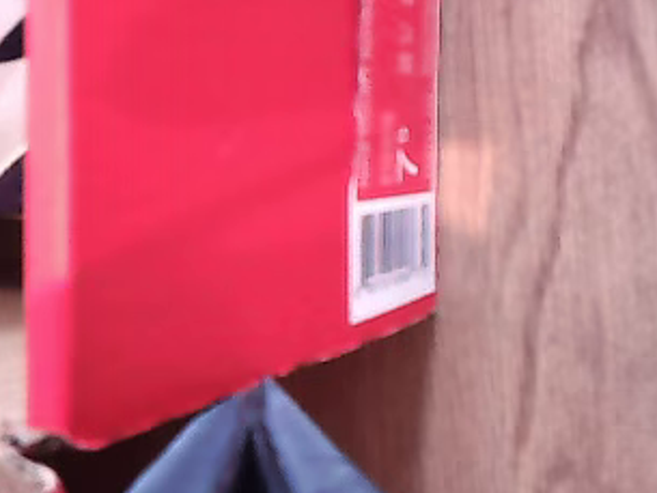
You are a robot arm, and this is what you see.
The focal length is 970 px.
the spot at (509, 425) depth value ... 19.4 cm
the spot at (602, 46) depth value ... 18.3 cm
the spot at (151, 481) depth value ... 10.1 cm
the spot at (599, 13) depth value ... 18.3 cm
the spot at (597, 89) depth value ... 18.4 cm
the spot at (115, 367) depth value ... 10.1 cm
